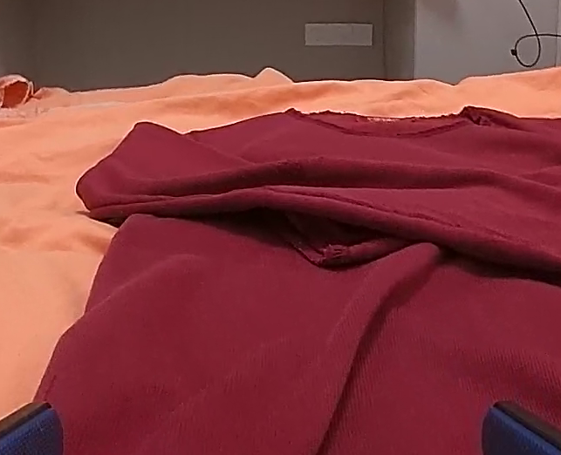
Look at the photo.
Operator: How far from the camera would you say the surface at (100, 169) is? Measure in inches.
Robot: 18.5 inches
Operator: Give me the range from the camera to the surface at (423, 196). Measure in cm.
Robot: 38.4 centimetres
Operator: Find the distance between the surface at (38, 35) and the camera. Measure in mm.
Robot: 2368 millimetres
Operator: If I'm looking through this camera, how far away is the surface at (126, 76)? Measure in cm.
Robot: 245.2 centimetres
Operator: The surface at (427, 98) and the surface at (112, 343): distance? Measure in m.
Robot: 0.652 metres
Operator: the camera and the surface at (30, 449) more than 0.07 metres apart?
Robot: Yes
